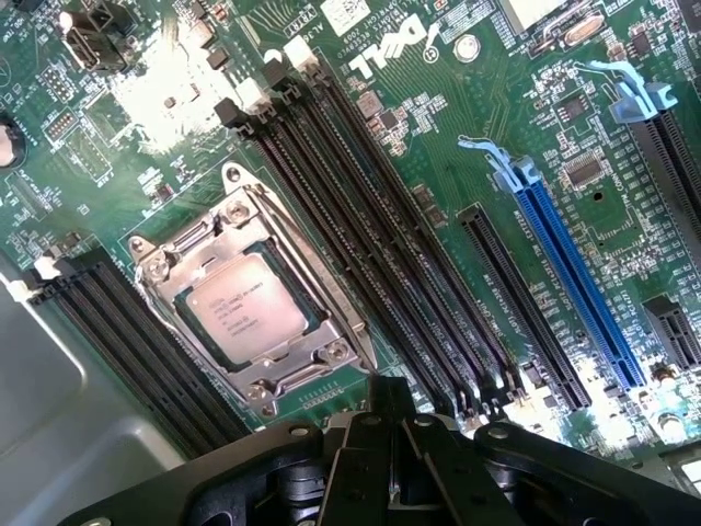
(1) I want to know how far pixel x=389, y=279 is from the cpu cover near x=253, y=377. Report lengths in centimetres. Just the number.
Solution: 7.6
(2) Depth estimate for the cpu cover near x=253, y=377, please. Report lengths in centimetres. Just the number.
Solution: 18.9
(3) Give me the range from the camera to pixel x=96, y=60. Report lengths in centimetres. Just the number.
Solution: 14.5
